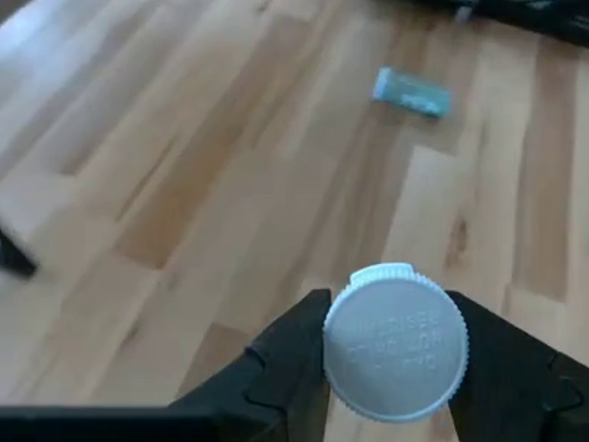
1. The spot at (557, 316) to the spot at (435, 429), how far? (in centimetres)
12.2
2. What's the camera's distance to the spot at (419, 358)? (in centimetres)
8.2
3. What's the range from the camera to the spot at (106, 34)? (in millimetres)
457
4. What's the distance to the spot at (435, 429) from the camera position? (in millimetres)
278
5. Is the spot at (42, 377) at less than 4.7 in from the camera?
no
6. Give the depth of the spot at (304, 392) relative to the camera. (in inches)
2.7
